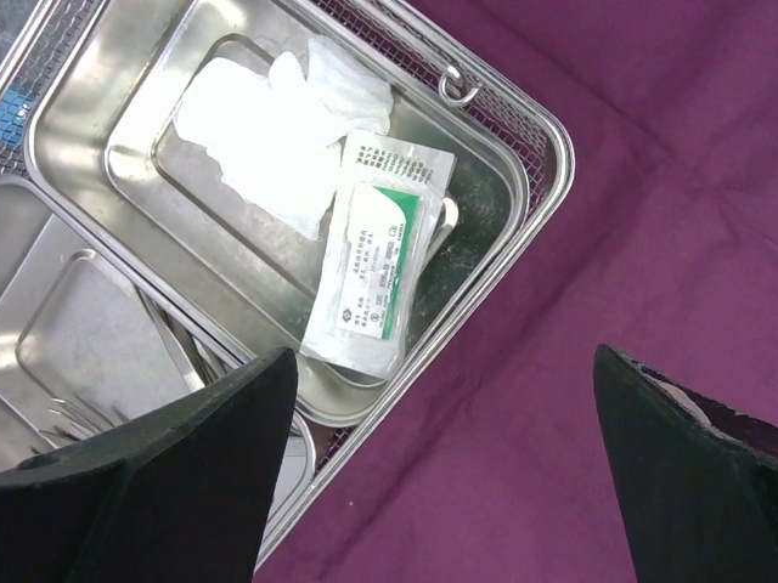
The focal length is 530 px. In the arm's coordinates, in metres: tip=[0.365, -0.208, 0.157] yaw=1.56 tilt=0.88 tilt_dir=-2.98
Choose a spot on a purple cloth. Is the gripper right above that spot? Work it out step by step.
Purple cloth: pixel (743, 252)
Where the gripper would land: (495, 322)
Gap right in the picture ≈ 0.125 m
Gap up in the picture ≈ 0.036 m
Picture right, in the arm's axes = (cos(yaw), sin(yaw)) = (cos(1.56), sin(1.56)) = (0.011, 1.000)
Picture up, in the arm's axes = (-sin(yaw), cos(yaw)) = (-1.000, 0.011)
Move = gap right · picture right + gap up · picture up = 0.125 · (0.011, 1.000) + 0.036 · (-1.000, 0.011) = (-0.035, 0.125) m
Target = tip + move = (0.365, -0.208) + (-0.035, 0.125) = (0.330, -0.083) m
Length of the move = √((-0.035)² + 0.125²) = 0.130 m
Lined up (within 0.02 m)? 0.130 ≥ 0.02, so no
